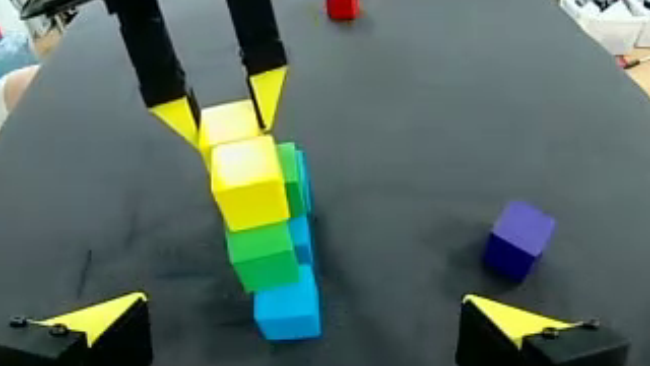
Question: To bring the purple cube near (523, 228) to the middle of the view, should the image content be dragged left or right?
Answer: Left.

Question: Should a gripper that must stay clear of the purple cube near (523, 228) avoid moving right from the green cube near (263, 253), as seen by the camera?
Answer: Yes.

